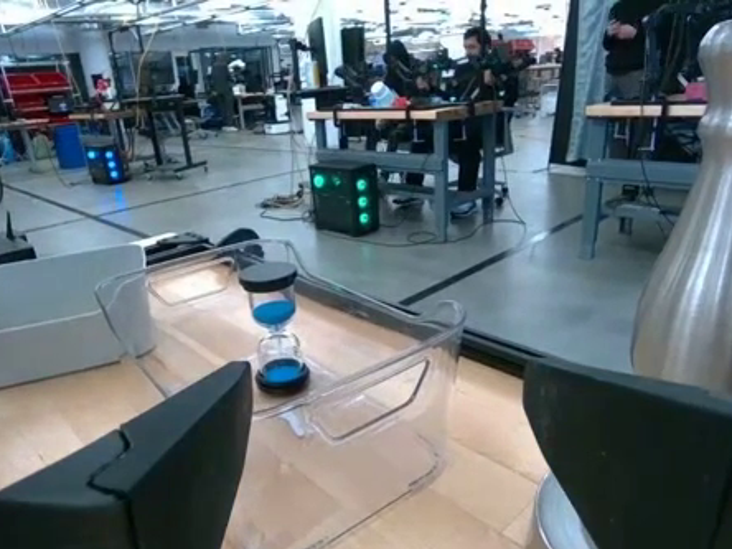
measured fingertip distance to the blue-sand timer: 30.5 cm.
